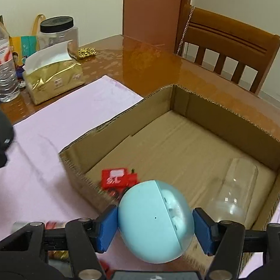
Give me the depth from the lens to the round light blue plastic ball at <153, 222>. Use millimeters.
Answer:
approximately 114 mm
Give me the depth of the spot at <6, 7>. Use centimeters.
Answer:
approximately 86.7 cm
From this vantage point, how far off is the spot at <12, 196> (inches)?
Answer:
approximately 12.0 in
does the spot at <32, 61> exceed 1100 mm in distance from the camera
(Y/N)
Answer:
N
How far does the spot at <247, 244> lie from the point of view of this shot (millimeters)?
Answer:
approximately 81 mm
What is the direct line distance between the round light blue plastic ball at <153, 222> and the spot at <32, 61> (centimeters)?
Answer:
approximately 46.1 cm
